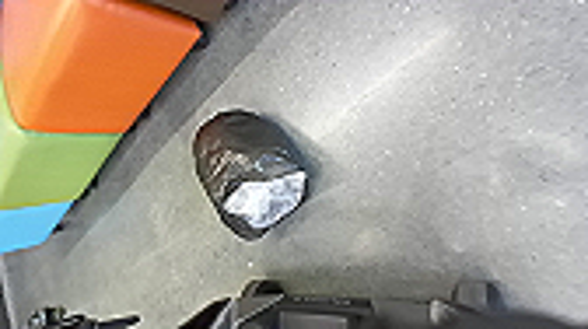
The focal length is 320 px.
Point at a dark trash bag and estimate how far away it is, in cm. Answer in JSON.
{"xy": [239, 159], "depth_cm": 79.1}
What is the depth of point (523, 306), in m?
0.629
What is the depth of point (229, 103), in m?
1.077
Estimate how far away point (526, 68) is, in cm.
61.6
